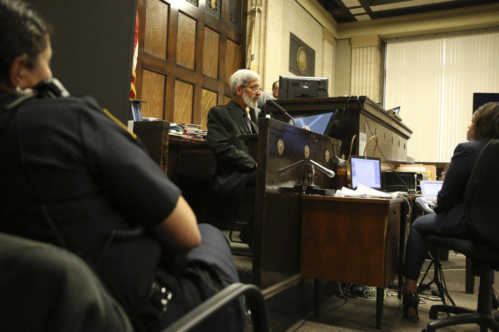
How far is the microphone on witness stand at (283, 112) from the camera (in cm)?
319.7
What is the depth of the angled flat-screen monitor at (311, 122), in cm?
318.3
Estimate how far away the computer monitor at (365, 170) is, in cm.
301.8
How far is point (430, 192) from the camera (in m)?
3.498
